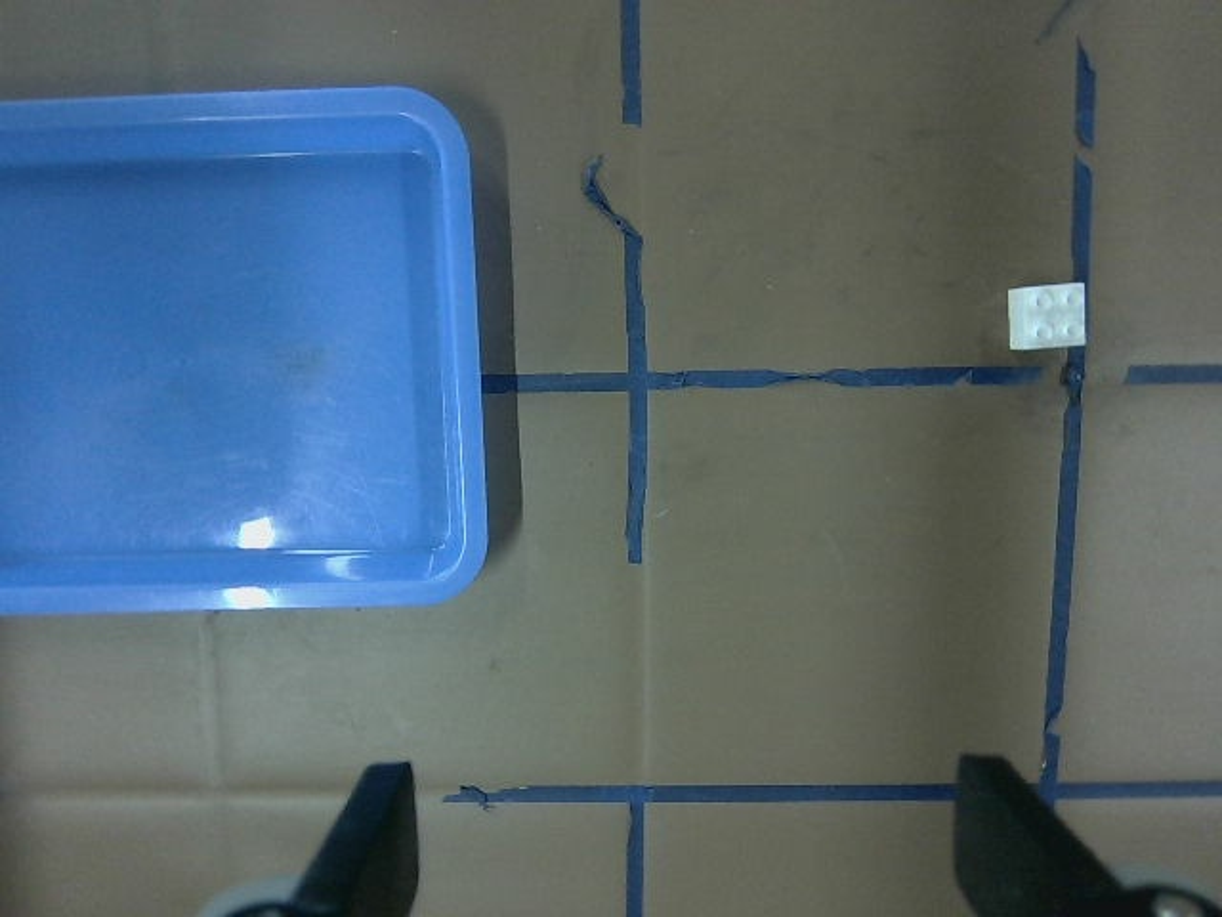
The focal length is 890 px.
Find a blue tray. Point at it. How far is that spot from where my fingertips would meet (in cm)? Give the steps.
Where the fingertips would meet: at (680, 778), depth ~ 16.0 cm
Blue tray: at (239, 335), depth ~ 48.4 cm
Ahead = object depth - fingertip depth = 48.4 - 16.0 = 32.4 cm
Right of the fingertips ~ -21.6 cm
Down from the fingertips ~ -12.5 cm
Straight-line distance = sqrt(ahead**2 + right**2 + down**2) = sqrt(32.4**2 + (-21.6)**2 + (-12.5)**2) = 40.9 cm
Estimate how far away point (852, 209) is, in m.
0.472
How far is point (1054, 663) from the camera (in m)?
0.505
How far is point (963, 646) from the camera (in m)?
0.504
